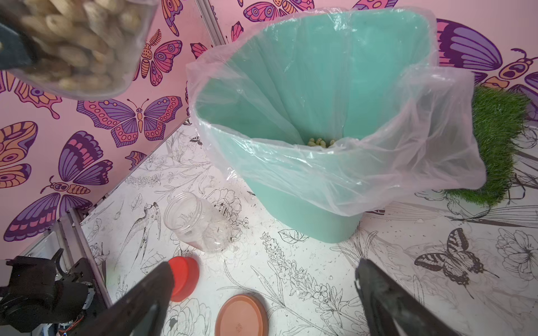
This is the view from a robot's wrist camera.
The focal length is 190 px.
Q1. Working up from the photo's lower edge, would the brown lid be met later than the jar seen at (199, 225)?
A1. No

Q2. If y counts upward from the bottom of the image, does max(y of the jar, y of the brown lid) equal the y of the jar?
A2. Yes

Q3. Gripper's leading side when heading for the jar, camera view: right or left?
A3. Left

